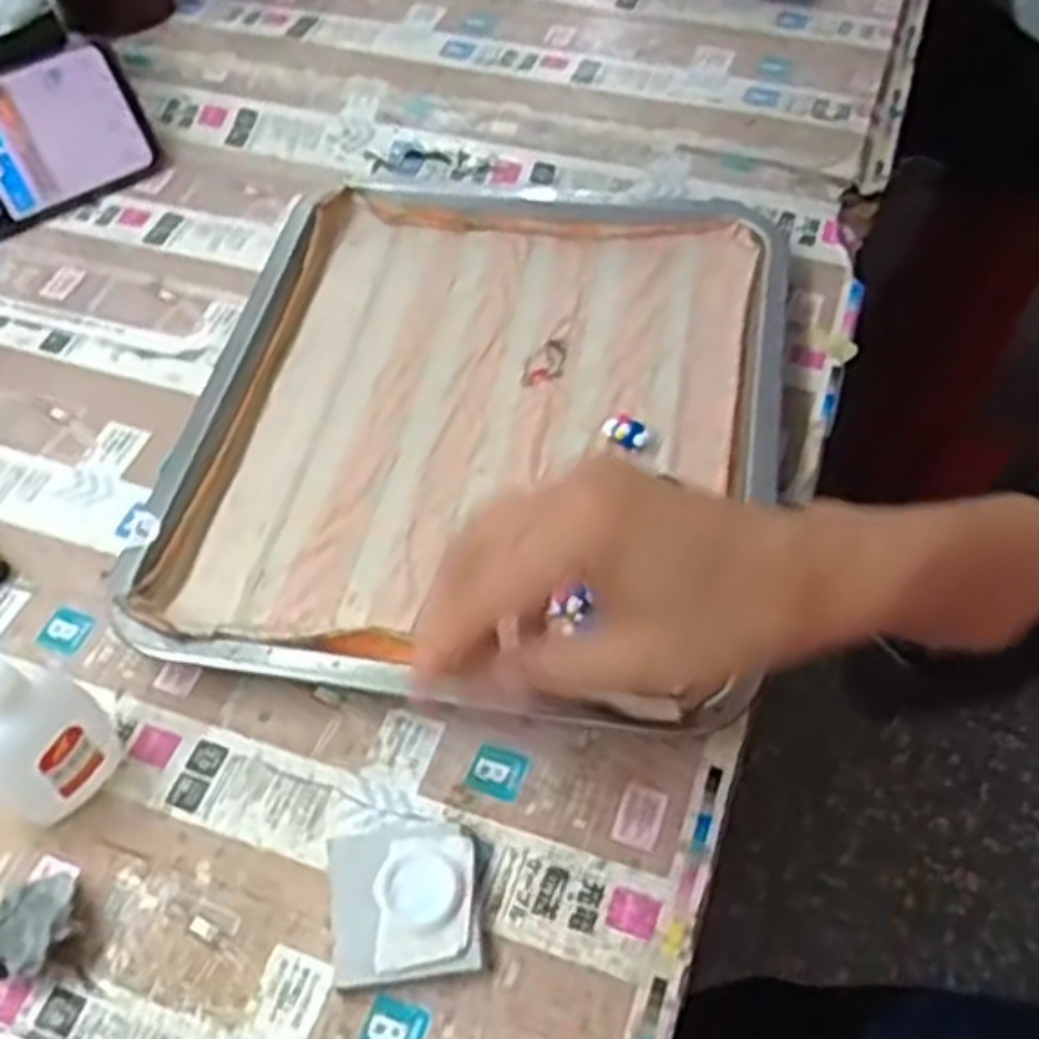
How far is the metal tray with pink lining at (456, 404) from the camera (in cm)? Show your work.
Endpoints: (151, 492), (779, 492)
Physical span ≈ 29.1 cm
Span in the image = 779 − 151 = 628 px
Focal length ≈ 1090 px
Distance from the camera = focal length × physical span / span in the image = 1090 × 29.1 / 628 = 50.5 cm
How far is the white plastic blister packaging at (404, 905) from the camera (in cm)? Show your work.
Endpoints: (404, 821), (404, 983)
Physical span ≈ 5.5 cm
Span in the image = 983 − 821 = 162 px
Distance from the camera = focal length × physical span / span in the image = 1090 × 5.5 / 162 = 37.0 cm
